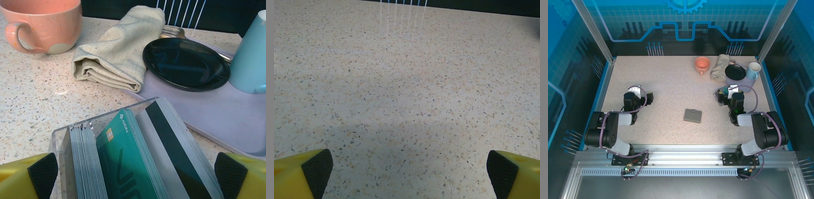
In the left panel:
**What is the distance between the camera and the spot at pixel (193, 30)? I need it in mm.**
418

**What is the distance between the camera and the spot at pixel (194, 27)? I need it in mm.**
425

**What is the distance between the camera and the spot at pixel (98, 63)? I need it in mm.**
218

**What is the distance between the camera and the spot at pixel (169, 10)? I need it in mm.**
396

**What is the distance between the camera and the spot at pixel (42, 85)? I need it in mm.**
238

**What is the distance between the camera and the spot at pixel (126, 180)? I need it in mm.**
115

